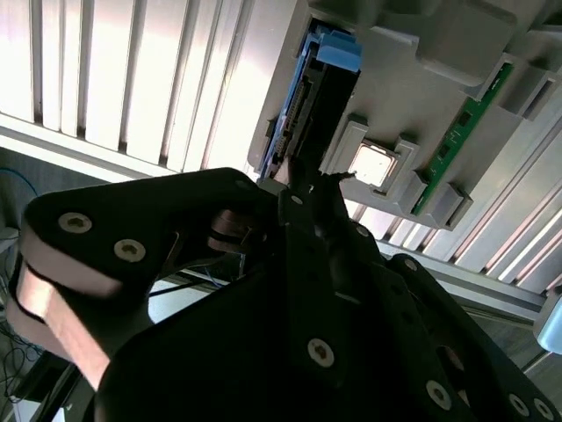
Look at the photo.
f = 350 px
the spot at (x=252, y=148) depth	31.6 cm.
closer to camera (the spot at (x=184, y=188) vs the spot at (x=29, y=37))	The spot at (x=184, y=188).
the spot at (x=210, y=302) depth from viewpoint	7.4 cm.
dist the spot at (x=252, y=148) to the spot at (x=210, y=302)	25.3 cm.
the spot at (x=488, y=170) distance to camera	31.2 cm.
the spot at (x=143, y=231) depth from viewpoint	7.9 cm.
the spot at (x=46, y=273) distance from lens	7.0 cm.
